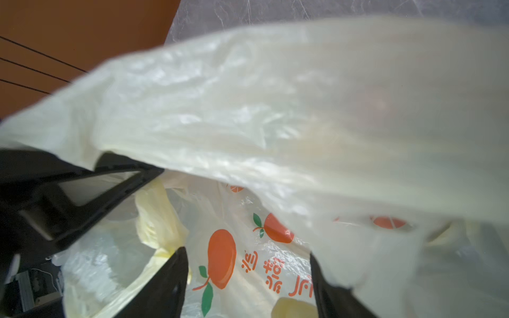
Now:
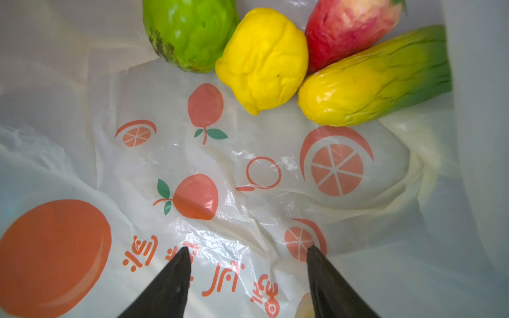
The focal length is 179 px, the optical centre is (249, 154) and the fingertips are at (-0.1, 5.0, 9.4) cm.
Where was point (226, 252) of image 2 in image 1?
[303, 267]
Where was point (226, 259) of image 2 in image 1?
[303, 273]
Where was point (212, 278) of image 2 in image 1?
[294, 285]
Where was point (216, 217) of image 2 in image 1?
[294, 242]
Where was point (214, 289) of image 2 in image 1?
[297, 292]
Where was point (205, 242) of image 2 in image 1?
[287, 259]
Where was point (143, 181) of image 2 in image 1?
[244, 214]
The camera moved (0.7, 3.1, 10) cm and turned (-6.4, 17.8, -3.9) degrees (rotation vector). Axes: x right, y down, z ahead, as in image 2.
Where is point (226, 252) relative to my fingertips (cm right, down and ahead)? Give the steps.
Same point in image 1: (303, 267)
Lens distortion: small, but non-square pixels can throw off triangulation
Depth by eye ≈ 16.6 cm
Right of the camera ≈ -2.1 cm
Down from the camera ≈ 8.5 cm
From the fingertips = (right, down, depth) − fingertips = (-2.1, 8.5, 16.6) − (-0.1, 5.0, 9.4) = (-2.0, 3.5, 7.2) cm
If I closed now, would that point be between the fingertips? no
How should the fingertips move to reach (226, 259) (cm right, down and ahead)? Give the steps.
Same point in image 1: (303, 273)
Lens distortion: small, but non-square pixels can throw off triangulation
Depth by eye ≈ 16.4 cm
Right of the camera ≈ -2.1 cm
Down from the camera ≈ 9.1 cm
From the fingertips = (right, down, depth) − fingertips = (-2.1, 9.1, 16.4) − (-0.1, 5.0, 9.4) = (-2.0, 4.1, 7.0) cm
If I closed now, would that point be between the fingertips? no
